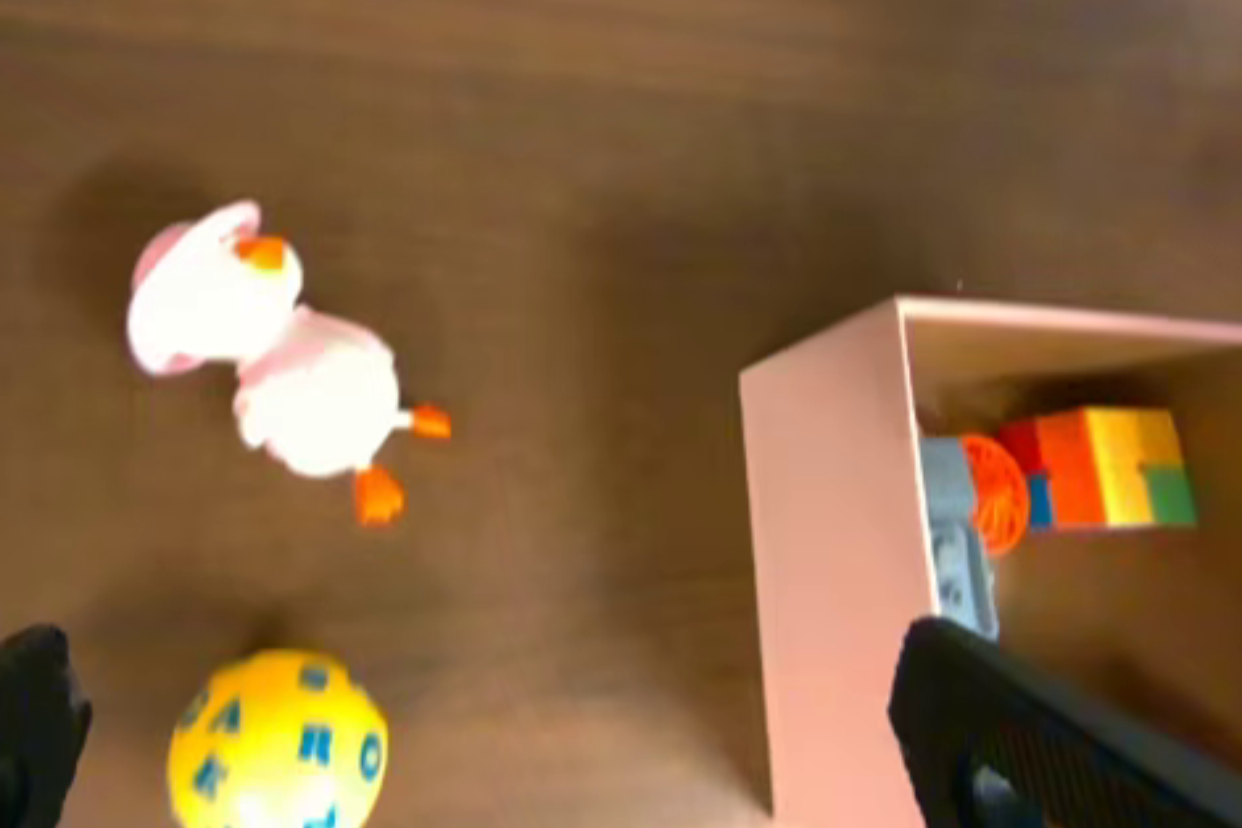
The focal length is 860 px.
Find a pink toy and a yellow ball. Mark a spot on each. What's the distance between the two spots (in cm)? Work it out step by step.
Pink toy: pixel (220, 275), depth ≈ 28.9 cm
Yellow ball: pixel (278, 742), depth ≈ 24.8 cm
Gap across the image ≈ 14.3 cm
Depth gap = 28.9 - 24.8 = 4.1 cm
Distance = sqrt(gap across the image^2 + depth gap^2) = sqrt(14.3^2 + 4.1^2) = 14.9 cm
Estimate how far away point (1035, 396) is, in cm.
41.1
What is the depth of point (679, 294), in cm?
38.9
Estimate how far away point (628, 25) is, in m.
0.421
